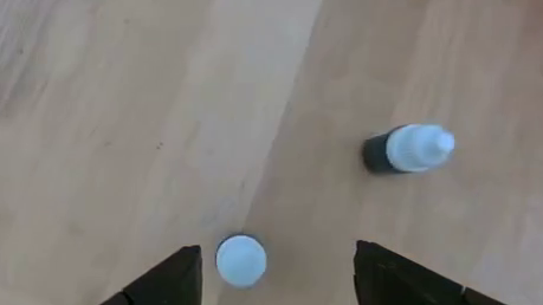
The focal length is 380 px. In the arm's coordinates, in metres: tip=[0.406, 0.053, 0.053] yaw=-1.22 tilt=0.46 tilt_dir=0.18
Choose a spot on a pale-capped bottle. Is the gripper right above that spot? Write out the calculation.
Pale-capped bottle: pixel (239, 260)
Where the gripper would land: (261, 247)
Gap right in the picture ≈ -0.008 m
Gap up in the picture ≈ -0.005 m
Picture right, in the arm's axes = (cos(yaw), sin(yaw)) = (cos(-1.22), sin(-1.22)) = (0.344, -0.939)
Picture up, in the arm's axes = (-sin(yaw), cos(yaw)) = (0.939, 0.344)
Move = gap right * picture right + gap up * picture up = -0.008 * (0.344, -0.939) + (-0.005) * (0.939, 0.344) = (-0.007, 0.006) m
Target = tip + move = (0.406, 0.053) + (-0.007, 0.006) = (0.399, 0.059) m
Length of the move = sqrt((-0.007)^2 + 0.006^2) = 0.009 m
Lined up (within 0.02 m)? 0.009 < 0.02, so yes
